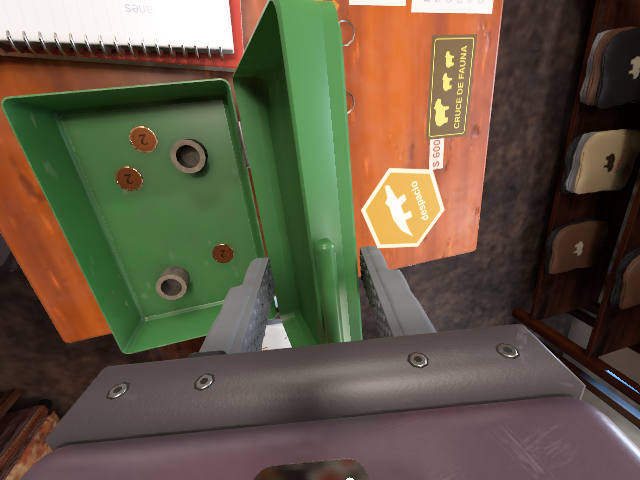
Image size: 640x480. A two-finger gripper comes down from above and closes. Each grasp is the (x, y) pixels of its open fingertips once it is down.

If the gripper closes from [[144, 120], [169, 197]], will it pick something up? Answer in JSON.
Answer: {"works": false, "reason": "misses"}

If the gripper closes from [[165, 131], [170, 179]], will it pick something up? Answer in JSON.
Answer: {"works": false, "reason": "slips"}

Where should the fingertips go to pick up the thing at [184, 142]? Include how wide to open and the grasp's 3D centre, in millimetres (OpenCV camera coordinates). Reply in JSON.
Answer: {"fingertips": [[175, 129], [206, 178]], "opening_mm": 53, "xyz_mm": [-132, -87, 293]}

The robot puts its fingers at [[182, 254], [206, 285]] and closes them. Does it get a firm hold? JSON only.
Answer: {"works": false, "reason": "slips"}

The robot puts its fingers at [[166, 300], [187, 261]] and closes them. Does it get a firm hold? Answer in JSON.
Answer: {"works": true}

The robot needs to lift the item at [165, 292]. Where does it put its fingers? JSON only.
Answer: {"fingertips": [[149, 271], [197, 287]]}

